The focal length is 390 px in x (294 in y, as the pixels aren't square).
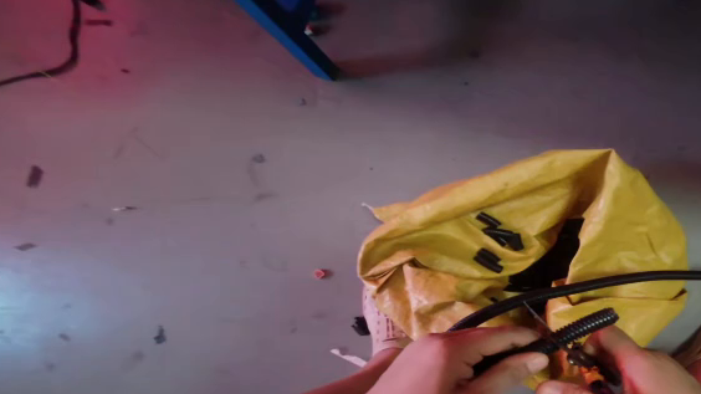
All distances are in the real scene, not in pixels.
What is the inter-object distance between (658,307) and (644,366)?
334 mm

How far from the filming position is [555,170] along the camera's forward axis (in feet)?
1.540

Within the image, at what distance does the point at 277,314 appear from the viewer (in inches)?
31.40

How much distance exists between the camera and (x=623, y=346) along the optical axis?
20.7 centimetres

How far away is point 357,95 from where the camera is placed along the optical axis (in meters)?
0.803

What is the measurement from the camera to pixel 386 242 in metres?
0.573

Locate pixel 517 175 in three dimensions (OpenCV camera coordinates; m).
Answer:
(0.185, -0.049, 0.491)

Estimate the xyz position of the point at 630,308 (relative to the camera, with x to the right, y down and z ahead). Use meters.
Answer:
(0.344, 0.177, 0.430)

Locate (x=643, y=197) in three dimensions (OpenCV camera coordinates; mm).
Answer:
(338, -25, 430)

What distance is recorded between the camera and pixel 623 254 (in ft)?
1.541

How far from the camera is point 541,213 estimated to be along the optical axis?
0.551 m

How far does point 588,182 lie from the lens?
1.709ft

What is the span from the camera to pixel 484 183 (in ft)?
1.675
